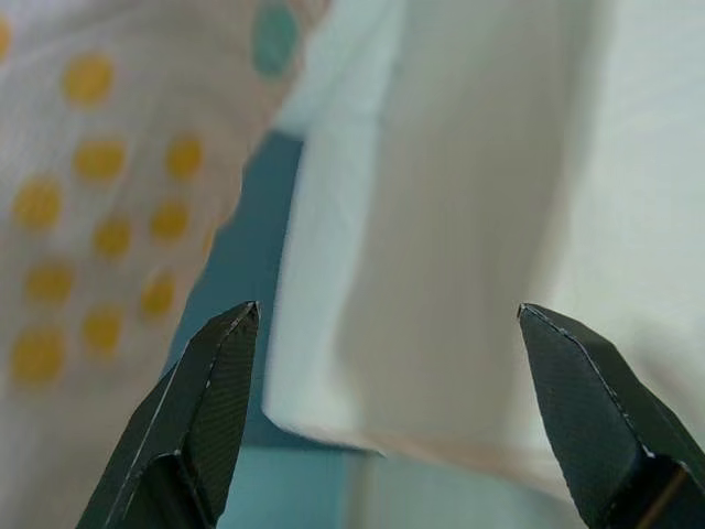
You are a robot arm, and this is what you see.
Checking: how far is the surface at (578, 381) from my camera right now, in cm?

~8.6 cm

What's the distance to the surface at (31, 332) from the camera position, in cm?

~11.1 cm

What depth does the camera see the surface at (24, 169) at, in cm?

~11.2 cm

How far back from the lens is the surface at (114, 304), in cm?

~12.8 cm

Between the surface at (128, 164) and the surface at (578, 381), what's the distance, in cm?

~12.7 cm

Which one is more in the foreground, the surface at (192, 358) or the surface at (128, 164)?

the surface at (192, 358)

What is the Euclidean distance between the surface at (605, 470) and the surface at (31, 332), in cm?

~13.0 cm

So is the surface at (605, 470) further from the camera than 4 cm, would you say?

yes

